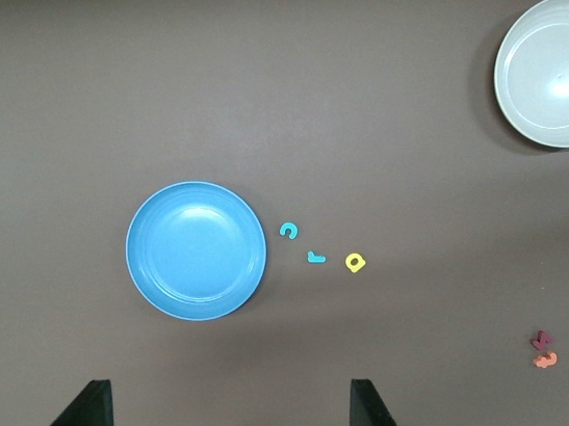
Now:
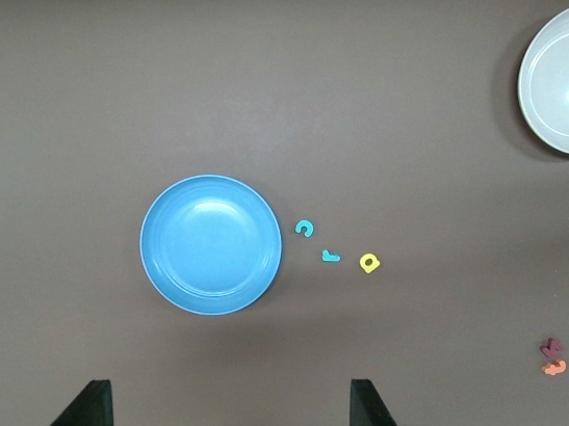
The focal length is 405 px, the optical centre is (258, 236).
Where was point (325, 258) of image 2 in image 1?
[310, 259]
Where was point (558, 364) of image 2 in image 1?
[549, 356]
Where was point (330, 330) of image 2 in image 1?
[319, 331]
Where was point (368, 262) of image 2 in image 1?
[354, 262]
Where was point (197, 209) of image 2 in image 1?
[181, 216]
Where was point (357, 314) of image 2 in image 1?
[345, 314]
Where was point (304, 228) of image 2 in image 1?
[288, 230]
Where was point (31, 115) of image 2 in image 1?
[15, 130]
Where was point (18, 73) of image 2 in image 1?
[0, 88]
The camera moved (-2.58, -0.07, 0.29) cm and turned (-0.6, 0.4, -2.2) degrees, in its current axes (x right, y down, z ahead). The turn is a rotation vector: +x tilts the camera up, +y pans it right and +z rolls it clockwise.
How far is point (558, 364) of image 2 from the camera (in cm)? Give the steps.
Same point in image 1: (549, 356)
Lens distortion: small
With the camera's turn undone = (549, 356) rotated by (0.6, -0.4, 2.2) degrees = (539, 362)
Parallax in x = 539 - 558 = -19 px
Pixels from centre = 539 - 258 = 281 px
Depth = (focal length * move right - pixels from centre * move ahead) / parallax = (405 * (-2.58) - 281 * 0.29) / (-19) = (-1044.9 - 81.49) / (-19) = -1126.39 / (-19) = 59.3 cm
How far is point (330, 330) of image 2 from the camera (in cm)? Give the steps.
Same point in image 1: (319, 331)
Lens distortion: small
With the camera's turn undone = (319, 331) rotated by (0.6, -0.4, 2.2) degrees = (312, 329)
Parallax in x = 312 - 330 = -18 px
Pixels from centre = 312 - 258 = 54 px
Depth = (focal length * move right - pixels from centre * move ahead) / parallax = (405 * (-2.58) - 54 * 0.29) / (-18) = (-1044.9 - 15.66) / (-18) = -1060.56 / (-18) = 58.9 cm
